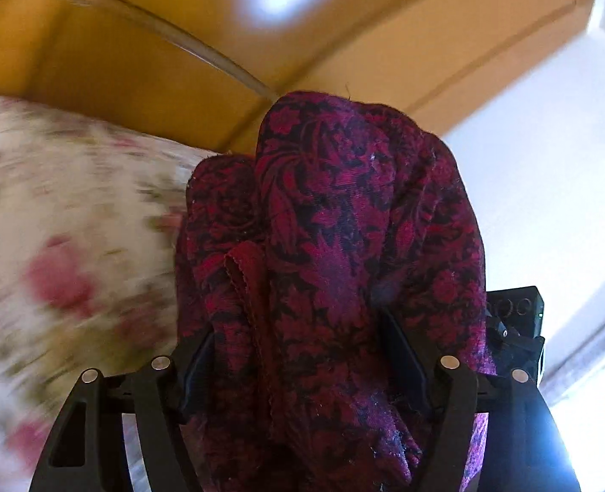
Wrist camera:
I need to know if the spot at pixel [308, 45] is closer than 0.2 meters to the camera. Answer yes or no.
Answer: no
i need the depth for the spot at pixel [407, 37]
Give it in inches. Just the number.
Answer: 14.8
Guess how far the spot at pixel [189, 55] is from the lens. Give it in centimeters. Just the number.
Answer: 26.8
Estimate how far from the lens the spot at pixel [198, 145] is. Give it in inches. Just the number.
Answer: 17.1
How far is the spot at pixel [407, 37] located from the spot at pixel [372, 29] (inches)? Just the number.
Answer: 4.0
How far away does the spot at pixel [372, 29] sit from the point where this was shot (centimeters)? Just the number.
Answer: 34.1
